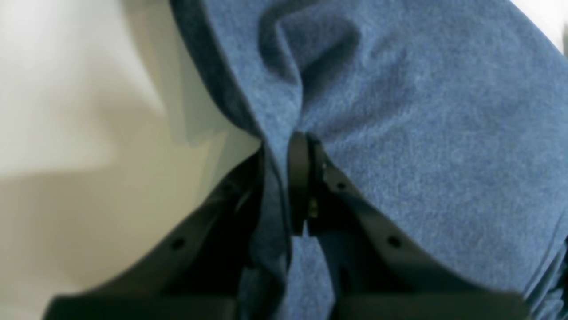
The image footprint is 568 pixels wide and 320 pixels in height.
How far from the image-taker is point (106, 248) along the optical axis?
108 mm

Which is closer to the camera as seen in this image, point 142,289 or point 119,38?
point 142,289

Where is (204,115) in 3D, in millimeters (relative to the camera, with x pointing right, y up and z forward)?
(-42, 23, 120)

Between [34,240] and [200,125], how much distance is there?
0.279 feet

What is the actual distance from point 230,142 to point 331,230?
0.219 ft

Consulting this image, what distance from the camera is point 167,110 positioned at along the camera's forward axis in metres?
0.115

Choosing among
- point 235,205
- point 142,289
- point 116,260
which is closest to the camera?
point 142,289

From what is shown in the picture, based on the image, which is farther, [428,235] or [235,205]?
[428,235]

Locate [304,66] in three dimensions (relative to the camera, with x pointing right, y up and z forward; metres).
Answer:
(0.008, 0.052, 0.130)

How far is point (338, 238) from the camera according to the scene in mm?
83

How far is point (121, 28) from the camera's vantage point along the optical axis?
109mm

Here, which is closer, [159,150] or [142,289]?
[142,289]

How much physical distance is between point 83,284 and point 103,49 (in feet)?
0.344

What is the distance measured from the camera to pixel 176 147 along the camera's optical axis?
116 mm

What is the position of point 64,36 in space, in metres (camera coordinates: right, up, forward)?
(-0.098, 0.055, 0.103)

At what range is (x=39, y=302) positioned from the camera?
0.101 metres

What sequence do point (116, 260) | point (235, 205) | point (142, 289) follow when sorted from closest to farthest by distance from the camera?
point (142, 289) → point (235, 205) → point (116, 260)

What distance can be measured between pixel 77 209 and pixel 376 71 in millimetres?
165

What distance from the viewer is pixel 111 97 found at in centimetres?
10.9

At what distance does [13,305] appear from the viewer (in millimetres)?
98

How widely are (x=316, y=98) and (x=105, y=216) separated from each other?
4.49 inches

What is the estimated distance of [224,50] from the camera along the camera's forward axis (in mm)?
105

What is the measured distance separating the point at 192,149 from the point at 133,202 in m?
0.036
